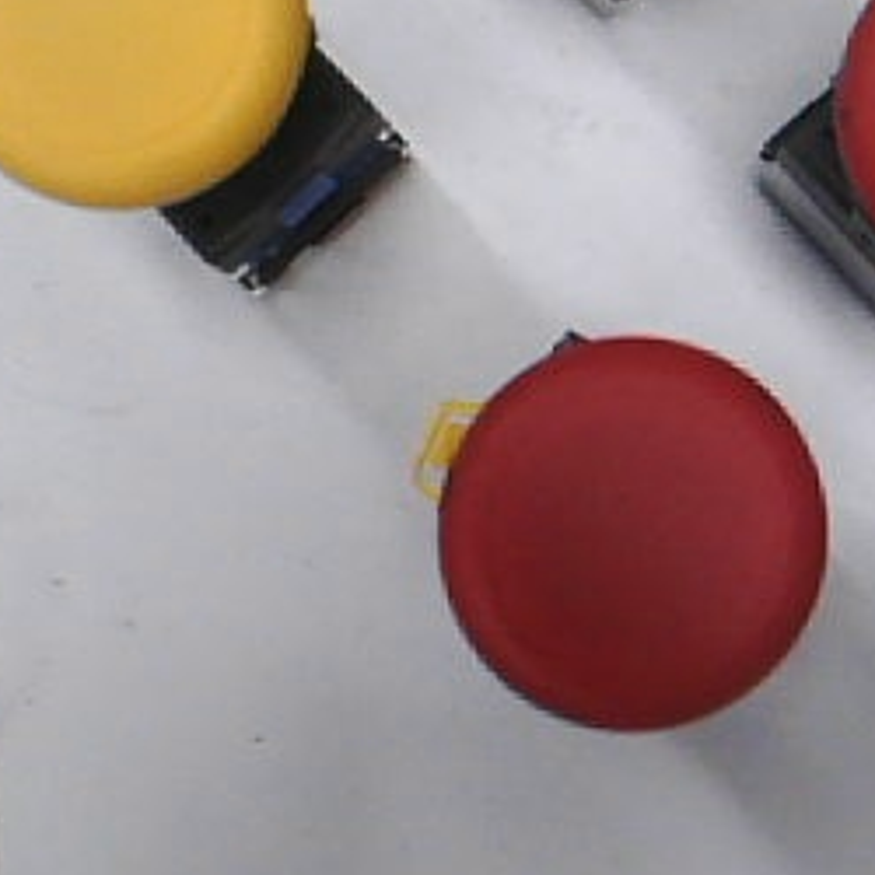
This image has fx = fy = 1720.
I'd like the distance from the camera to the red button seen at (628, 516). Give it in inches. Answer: 6.7
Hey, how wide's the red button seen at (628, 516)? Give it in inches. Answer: 1.5
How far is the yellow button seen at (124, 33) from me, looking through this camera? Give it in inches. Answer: 6.7
